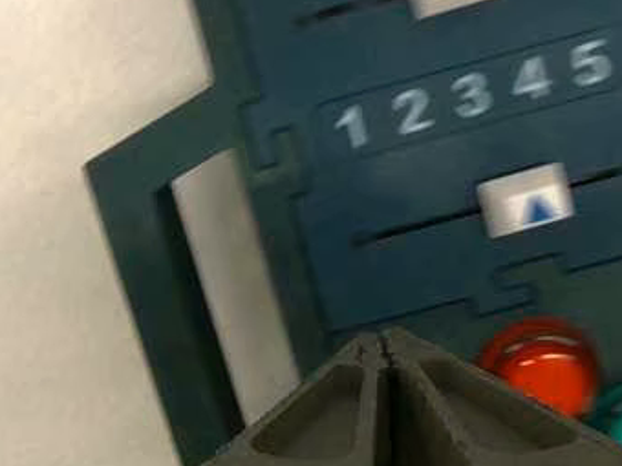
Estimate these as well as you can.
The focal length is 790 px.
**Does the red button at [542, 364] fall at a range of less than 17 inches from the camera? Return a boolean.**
True

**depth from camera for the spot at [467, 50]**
7.7 inches

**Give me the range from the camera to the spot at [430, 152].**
7.9 inches

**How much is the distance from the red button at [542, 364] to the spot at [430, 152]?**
2.4 inches

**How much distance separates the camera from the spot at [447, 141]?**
7.9 inches

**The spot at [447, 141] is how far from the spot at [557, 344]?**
2.3 inches

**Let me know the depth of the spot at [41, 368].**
11.8 inches

